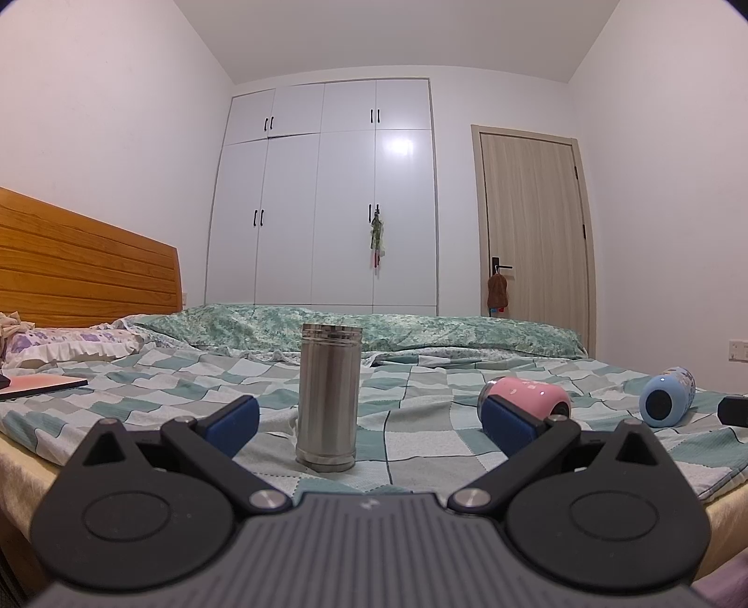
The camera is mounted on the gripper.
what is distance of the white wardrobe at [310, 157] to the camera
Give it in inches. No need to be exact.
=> 98
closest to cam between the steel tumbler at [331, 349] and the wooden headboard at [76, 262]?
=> steel tumbler
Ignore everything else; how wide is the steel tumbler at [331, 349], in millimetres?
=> 60
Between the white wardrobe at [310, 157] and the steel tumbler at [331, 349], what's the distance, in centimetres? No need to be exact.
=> 251
